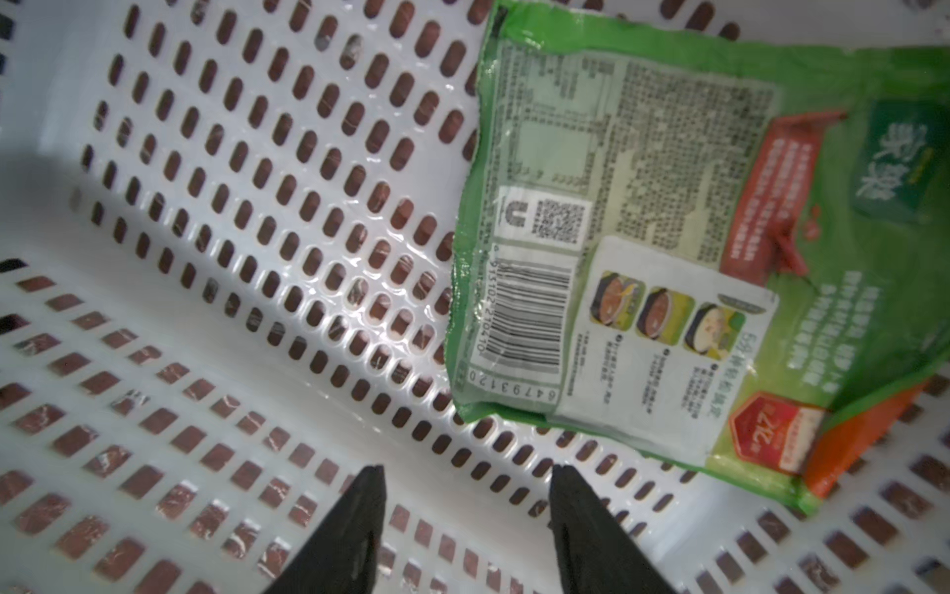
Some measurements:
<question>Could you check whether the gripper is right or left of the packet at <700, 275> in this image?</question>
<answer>Left</answer>
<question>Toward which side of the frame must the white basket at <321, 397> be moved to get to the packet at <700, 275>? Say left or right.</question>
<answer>Right</answer>
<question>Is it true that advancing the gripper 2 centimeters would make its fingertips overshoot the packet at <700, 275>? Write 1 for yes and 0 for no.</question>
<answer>0</answer>
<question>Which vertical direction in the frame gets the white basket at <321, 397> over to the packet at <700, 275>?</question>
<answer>Up</answer>
